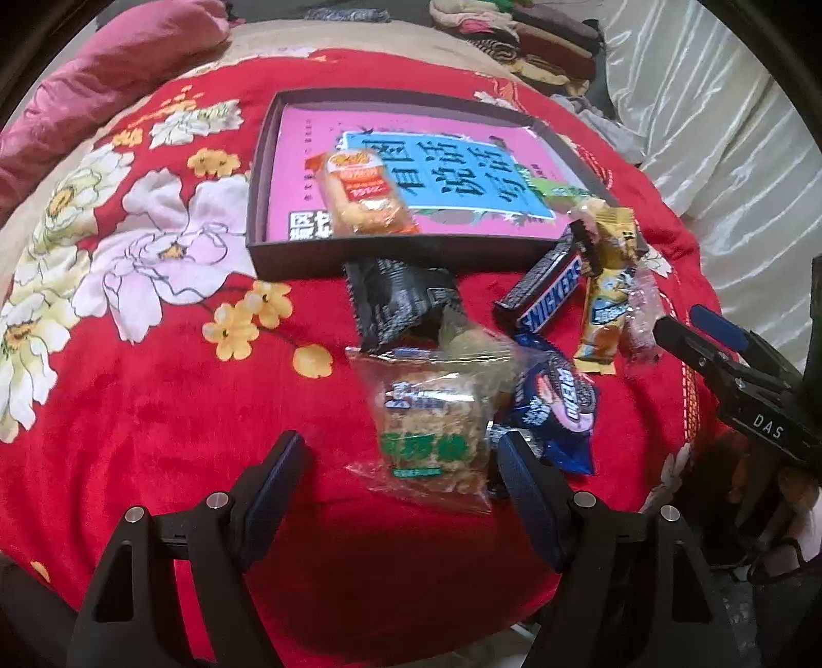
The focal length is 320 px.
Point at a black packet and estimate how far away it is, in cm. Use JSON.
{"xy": [398, 300], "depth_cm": 13.2}
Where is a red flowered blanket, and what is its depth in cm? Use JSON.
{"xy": [155, 369], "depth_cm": 11.4}
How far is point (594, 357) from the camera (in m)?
0.183
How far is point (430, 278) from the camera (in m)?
0.140
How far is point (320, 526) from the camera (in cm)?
11.5
